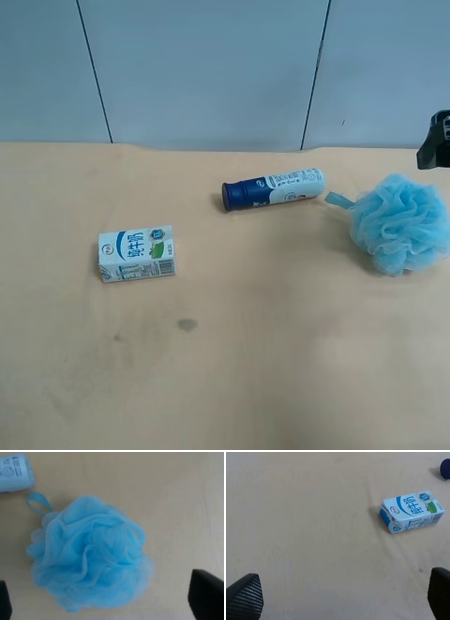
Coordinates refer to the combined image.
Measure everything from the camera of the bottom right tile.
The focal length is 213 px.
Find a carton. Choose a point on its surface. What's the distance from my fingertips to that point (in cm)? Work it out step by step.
Where the fingertips would meet: at (345, 586), depth: about 12.0 cm
Carton: at (411, 512), depth: about 42.1 cm
Forward = object depth - fingertip depth = 42.1 - 12.0 = 30.1 cm
Right of the fingertips: about 13.9 cm
Down from the fingertips: about -7.6 cm
Total distance = sqrt(forward^2 + right^2 + down^2) = sqrt(30.1^2 + 13.9^2 + (-7.6)^2) = 34.0 cm
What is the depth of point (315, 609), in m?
0.354
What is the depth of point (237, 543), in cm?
42.3
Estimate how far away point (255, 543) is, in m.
0.423
